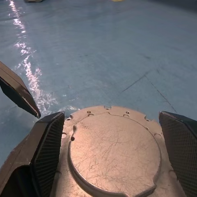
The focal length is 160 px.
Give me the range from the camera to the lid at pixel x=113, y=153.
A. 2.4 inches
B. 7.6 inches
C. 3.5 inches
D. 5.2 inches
C. 3.5 inches
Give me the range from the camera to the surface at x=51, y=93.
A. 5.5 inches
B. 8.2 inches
B. 8.2 inches
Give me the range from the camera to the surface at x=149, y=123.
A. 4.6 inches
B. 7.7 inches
A. 4.6 inches
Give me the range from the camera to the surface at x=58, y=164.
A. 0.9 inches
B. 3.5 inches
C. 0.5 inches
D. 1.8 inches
B. 3.5 inches
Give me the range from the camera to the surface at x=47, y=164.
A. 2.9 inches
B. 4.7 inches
A. 2.9 inches
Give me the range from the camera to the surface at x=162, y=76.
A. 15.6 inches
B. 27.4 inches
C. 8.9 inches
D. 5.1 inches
C. 8.9 inches
